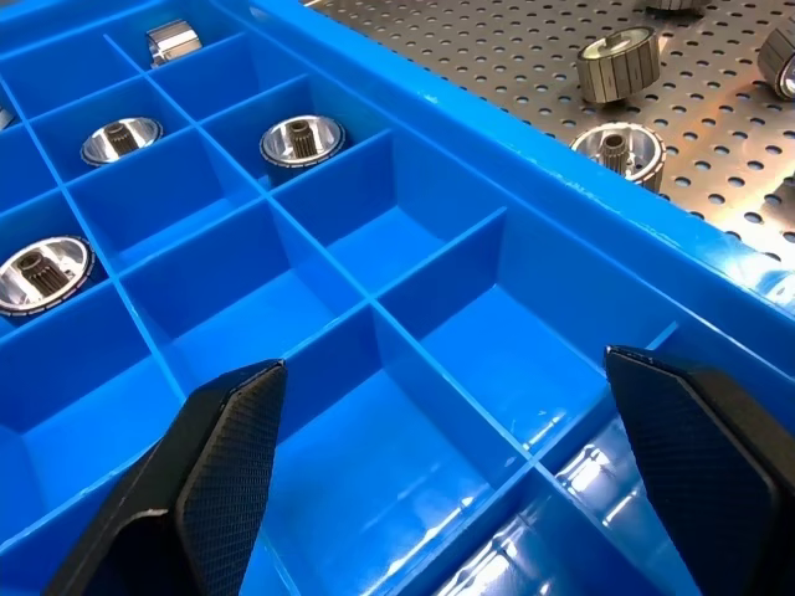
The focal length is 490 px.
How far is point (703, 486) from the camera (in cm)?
7.1
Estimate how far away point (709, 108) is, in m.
0.296
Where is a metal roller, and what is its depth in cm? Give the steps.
Position in the image: (619, 65)
Edge pixels: (610, 35), (628, 95)
Size in the image = sqrt((628 - 610)^2 + (95 - 35)^2) = 63 px
True size ≈ 3.7 cm
Distance = focal length * true size / size in the image = 490 * 3.7 / 63 = 28.8 cm
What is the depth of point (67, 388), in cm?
17.4
